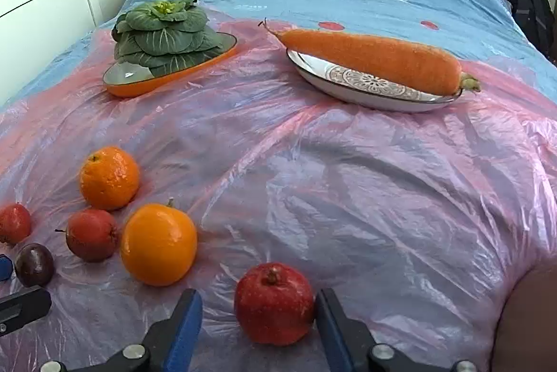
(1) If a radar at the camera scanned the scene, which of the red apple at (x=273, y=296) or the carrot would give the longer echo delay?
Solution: The carrot
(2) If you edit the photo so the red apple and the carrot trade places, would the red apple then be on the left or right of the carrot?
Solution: Right
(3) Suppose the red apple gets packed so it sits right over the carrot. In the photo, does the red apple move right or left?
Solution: Right
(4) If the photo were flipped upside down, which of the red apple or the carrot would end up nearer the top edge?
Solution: The red apple
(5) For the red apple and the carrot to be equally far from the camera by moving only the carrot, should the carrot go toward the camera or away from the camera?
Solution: Toward the camera
